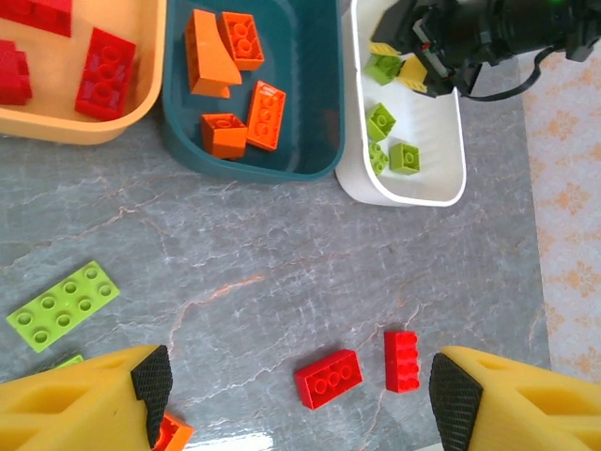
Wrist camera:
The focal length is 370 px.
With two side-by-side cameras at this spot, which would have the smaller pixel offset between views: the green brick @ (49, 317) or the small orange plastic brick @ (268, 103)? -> The small orange plastic brick
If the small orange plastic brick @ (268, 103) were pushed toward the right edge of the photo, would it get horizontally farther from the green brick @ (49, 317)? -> Yes
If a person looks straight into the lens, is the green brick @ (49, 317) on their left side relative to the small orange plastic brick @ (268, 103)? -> No
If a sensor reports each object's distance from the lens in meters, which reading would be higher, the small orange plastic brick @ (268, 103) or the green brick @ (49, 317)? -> The small orange plastic brick
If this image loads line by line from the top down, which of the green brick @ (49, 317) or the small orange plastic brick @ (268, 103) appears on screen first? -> The small orange plastic brick
